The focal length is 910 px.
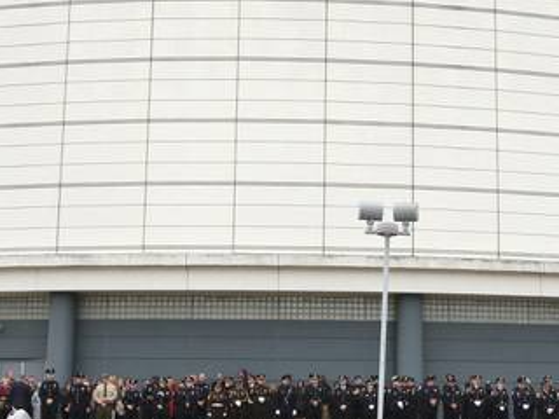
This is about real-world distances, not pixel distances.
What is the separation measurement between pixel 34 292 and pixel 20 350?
2091mm

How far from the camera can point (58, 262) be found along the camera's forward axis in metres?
28.7

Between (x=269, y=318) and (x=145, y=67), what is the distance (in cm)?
929

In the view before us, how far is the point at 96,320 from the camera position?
2955cm

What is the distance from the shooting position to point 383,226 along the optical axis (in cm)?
1838

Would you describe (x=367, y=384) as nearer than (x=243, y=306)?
Yes

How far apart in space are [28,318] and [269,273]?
27.4 ft

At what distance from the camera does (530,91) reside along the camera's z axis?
103ft

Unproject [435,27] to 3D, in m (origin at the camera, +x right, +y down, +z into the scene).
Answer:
(5.29, -6.12, 31.16)

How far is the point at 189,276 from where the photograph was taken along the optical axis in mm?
28390

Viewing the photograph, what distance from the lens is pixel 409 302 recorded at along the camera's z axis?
28.9m

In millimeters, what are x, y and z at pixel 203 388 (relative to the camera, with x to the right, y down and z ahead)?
(-2071, 4892, 24468)

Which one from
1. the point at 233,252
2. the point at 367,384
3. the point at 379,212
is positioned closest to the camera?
the point at 379,212

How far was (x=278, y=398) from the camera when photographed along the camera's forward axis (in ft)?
81.7

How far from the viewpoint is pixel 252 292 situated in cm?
2904

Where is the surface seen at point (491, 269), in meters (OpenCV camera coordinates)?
(6.80, 1.95, 28.88)

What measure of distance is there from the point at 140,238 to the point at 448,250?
9.88 metres

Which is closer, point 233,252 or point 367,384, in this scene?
point 367,384

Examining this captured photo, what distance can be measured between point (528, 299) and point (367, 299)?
5468 mm

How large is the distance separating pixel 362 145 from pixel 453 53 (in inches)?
183

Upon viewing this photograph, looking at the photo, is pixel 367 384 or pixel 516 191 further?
pixel 516 191

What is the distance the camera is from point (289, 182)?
29352mm

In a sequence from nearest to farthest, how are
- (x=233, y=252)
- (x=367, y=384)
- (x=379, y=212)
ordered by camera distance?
(x=379, y=212) < (x=367, y=384) < (x=233, y=252)
